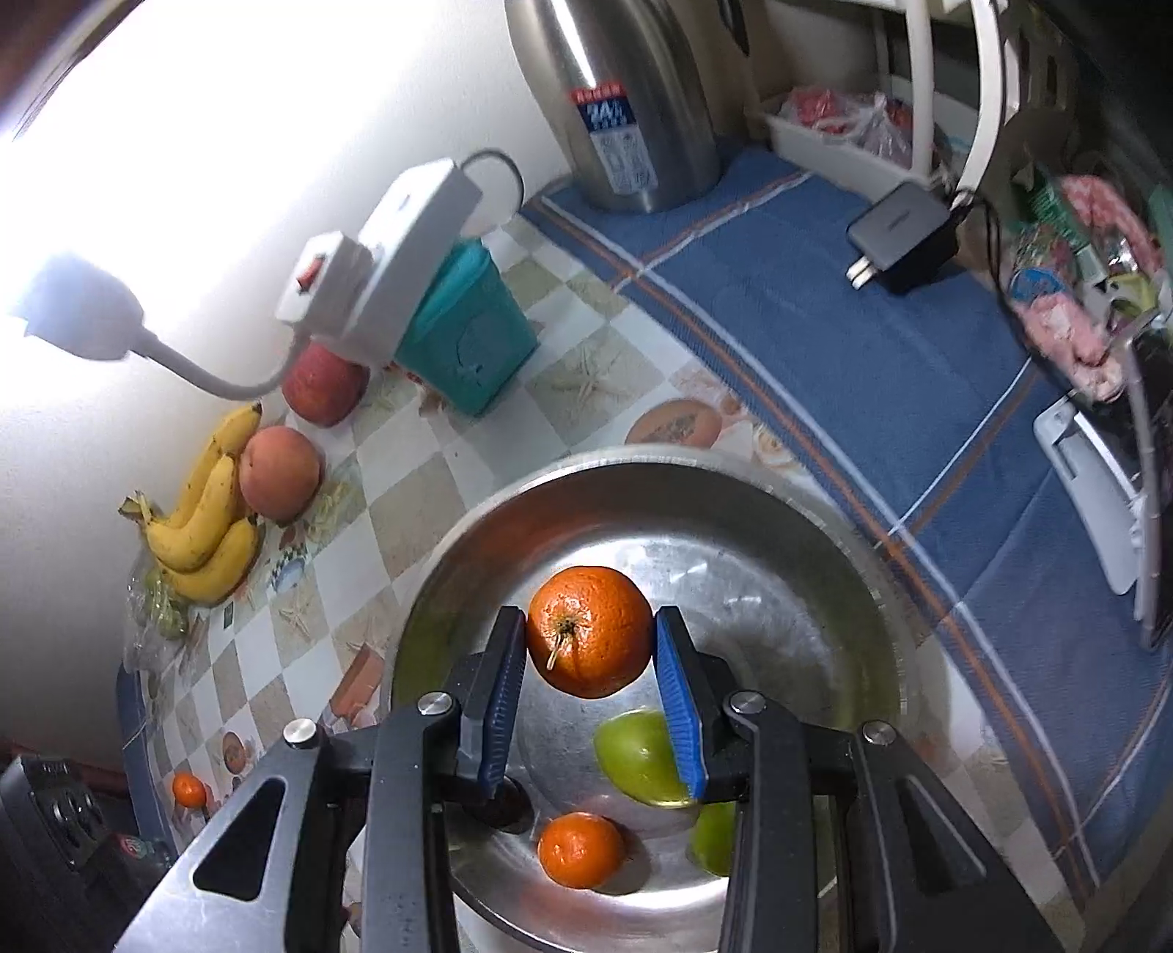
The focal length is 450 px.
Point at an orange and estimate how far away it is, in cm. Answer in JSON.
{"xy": [588, 627], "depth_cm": 10.7}
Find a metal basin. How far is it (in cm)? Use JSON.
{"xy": [776, 587], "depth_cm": 17.7}
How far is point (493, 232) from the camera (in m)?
0.354
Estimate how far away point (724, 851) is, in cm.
12.0
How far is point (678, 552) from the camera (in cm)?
19.9
